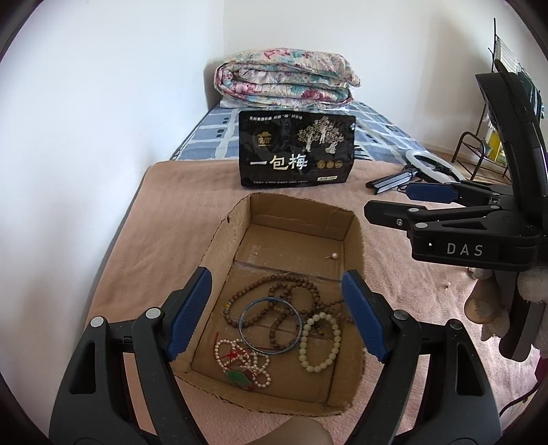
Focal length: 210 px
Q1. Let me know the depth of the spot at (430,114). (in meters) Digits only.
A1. 1.372

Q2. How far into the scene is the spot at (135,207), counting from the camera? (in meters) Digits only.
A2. 0.357

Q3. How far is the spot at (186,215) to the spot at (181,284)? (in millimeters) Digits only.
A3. 139

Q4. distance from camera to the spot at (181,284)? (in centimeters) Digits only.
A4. 25.5

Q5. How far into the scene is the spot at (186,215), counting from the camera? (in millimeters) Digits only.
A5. 353

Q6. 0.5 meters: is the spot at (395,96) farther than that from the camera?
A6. Yes

